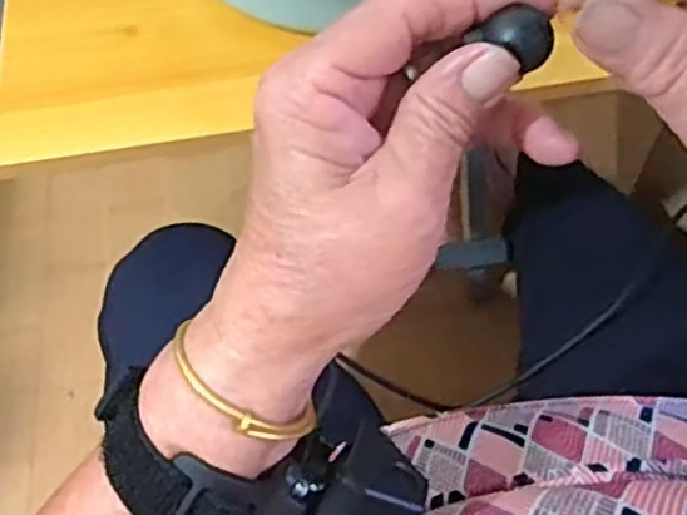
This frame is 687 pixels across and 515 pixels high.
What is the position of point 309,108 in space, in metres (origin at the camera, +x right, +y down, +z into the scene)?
(-0.010, -0.039, 0.206)

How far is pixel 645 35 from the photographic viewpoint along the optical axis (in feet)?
0.647

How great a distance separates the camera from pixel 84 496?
24.4 cm

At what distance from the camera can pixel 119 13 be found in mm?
555

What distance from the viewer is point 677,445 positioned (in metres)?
0.343

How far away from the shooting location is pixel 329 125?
8.12 inches

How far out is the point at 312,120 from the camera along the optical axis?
0.676 feet

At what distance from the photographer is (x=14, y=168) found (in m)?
0.496

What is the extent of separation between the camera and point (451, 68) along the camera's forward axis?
0.213 m

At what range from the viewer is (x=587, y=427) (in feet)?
1.167

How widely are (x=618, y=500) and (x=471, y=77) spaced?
0.152 meters

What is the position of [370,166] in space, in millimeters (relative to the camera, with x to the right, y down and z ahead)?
(6, -24, 213)

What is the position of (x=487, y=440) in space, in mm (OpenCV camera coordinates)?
(58, 75, 357)
